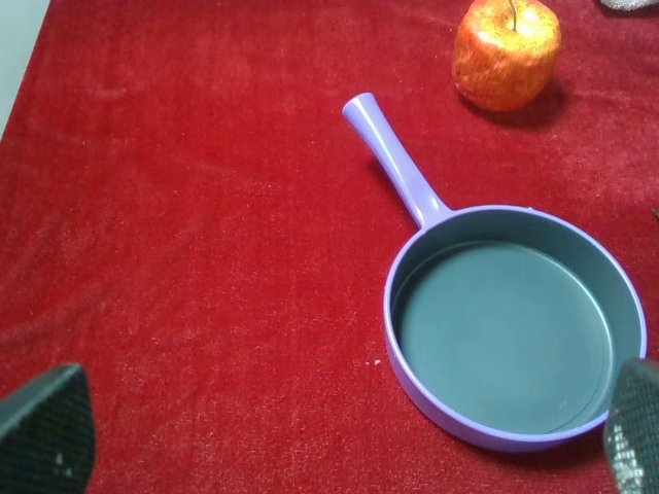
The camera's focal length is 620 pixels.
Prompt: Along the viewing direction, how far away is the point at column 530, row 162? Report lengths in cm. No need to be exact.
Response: 46 centimeters

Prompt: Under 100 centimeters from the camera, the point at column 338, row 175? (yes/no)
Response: yes

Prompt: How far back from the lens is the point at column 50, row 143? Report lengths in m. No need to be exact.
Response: 0.47 meters

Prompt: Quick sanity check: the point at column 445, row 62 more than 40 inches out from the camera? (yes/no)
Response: no

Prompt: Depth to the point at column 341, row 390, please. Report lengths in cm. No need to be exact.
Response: 37 centimeters

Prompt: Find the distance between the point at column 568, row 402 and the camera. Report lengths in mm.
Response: 362 millimeters

